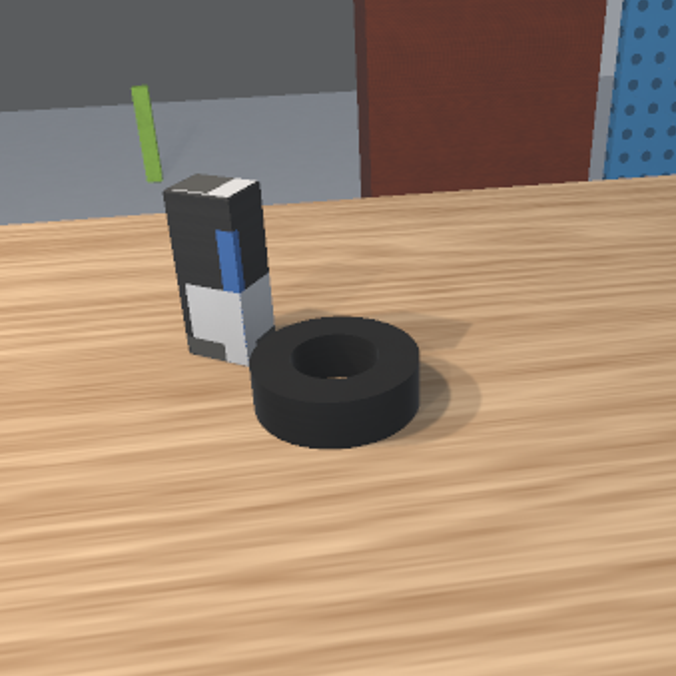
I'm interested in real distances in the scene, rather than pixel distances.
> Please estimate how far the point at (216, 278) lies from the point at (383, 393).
8.5 cm
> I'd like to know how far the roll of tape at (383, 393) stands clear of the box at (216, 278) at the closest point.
1.3 cm
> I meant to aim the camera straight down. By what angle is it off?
61 degrees
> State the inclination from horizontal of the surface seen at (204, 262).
90 degrees
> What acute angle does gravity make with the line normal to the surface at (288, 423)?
90 degrees
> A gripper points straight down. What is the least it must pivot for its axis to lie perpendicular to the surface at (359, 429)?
90 degrees
